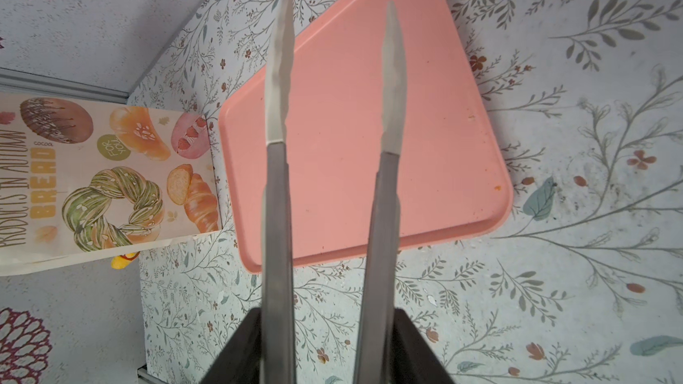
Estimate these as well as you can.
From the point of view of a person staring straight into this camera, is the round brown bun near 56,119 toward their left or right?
right

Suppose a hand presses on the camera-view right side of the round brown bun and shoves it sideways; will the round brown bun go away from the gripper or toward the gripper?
away from the gripper

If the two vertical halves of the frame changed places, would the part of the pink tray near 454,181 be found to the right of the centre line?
no

